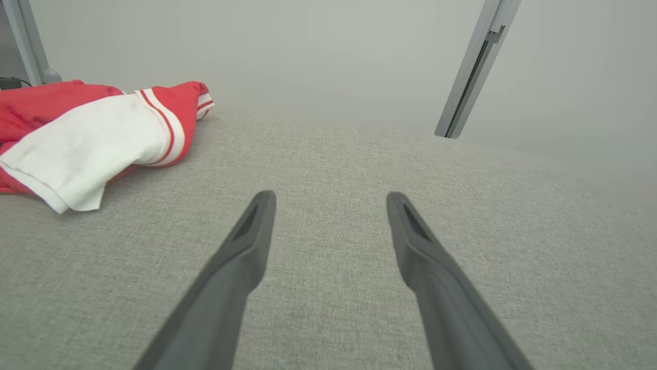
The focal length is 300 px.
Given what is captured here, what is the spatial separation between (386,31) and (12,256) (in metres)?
0.639

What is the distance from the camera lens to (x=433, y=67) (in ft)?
2.070

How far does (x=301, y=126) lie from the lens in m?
0.365

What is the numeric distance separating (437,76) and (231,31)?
1.506 feet

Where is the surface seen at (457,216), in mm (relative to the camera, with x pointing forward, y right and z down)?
(254, 113, 28)

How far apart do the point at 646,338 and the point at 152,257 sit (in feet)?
1.100

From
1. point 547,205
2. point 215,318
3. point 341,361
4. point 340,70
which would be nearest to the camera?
point 215,318

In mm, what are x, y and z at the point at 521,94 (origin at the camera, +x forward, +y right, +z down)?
(642, 438, -206)

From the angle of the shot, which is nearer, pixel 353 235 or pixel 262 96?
pixel 353 235

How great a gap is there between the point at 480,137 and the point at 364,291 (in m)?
0.659

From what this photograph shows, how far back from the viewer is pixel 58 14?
64.4 centimetres

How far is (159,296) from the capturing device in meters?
0.171

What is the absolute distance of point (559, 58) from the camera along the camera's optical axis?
23.13 inches

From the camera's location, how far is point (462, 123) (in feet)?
2.294

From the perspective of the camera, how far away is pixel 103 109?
26.1 centimetres

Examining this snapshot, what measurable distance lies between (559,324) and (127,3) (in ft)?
2.859

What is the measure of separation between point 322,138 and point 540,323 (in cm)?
26.2

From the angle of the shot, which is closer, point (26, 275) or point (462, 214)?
point (26, 275)

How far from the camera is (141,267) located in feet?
0.605

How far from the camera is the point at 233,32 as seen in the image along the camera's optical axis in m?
0.632

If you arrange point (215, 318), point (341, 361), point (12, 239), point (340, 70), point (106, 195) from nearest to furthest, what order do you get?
1. point (215, 318)
2. point (341, 361)
3. point (12, 239)
4. point (106, 195)
5. point (340, 70)

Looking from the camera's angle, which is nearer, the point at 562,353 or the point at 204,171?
the point at 562,353

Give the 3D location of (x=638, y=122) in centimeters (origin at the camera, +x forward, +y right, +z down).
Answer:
(63.9, 73.9, -15.0)
